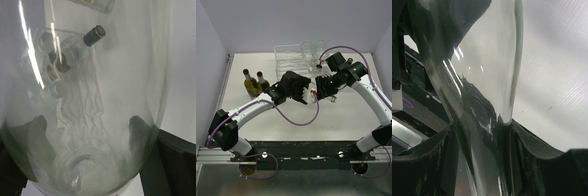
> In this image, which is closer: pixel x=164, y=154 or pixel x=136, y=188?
Pixel x=164, y=154.
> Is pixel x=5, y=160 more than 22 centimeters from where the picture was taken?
No.
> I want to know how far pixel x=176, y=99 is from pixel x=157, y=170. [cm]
About 22 centimeters.
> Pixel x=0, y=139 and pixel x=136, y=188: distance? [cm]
About 36 centimeters.
